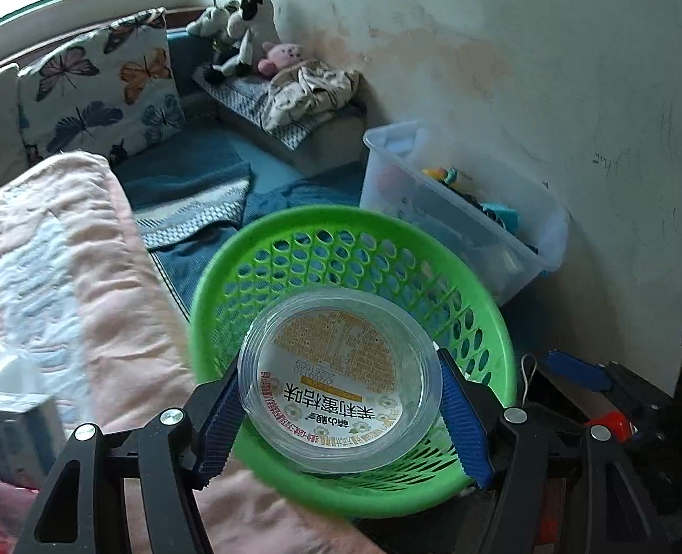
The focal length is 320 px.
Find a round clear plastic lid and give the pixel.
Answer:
[340, 382]

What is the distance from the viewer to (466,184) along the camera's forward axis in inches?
30.73

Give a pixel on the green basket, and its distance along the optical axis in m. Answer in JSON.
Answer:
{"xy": [368, 242], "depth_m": 0.329}

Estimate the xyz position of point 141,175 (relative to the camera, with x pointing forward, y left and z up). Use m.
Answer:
(0.760, 0.579, 0.292)

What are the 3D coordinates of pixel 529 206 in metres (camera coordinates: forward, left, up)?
(0.689, -0.473, 0.176)

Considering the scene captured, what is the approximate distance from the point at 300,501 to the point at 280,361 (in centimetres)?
10.6

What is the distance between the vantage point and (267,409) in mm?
95

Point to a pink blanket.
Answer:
(57, 283)

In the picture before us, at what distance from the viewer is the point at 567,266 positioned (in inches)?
26.65

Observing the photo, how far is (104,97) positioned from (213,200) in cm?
54.3

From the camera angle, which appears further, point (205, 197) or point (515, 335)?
point (205, 197)

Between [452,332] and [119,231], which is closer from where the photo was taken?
[119,231]

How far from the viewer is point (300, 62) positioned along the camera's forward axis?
0.840 m

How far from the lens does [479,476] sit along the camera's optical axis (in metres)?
0.064

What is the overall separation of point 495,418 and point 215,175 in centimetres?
86.8

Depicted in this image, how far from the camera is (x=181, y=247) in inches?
24.11

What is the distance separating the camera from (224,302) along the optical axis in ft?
0.751

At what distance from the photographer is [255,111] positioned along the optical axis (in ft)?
2.835

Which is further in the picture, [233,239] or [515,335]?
[515,335]

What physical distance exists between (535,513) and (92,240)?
0.334m
